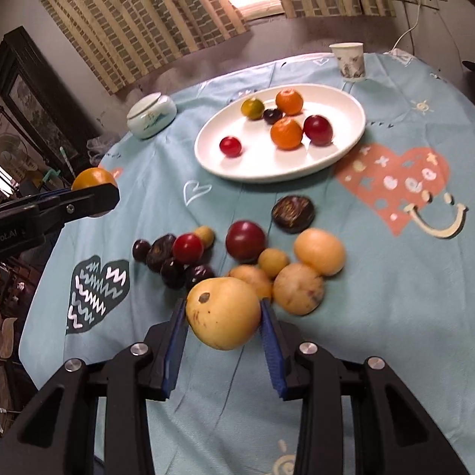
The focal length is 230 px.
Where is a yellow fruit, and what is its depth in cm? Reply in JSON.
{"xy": [222, 307], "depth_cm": 9.9}
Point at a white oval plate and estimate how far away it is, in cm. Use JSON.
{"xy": [260, 162], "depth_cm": 29.0}
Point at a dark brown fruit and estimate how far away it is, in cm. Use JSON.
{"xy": [294, 213], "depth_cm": 21.1}
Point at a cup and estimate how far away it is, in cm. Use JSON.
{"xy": [352, 72], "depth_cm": 30.6}
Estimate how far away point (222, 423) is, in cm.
15.2
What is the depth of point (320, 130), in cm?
24.0
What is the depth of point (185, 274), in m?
0.228
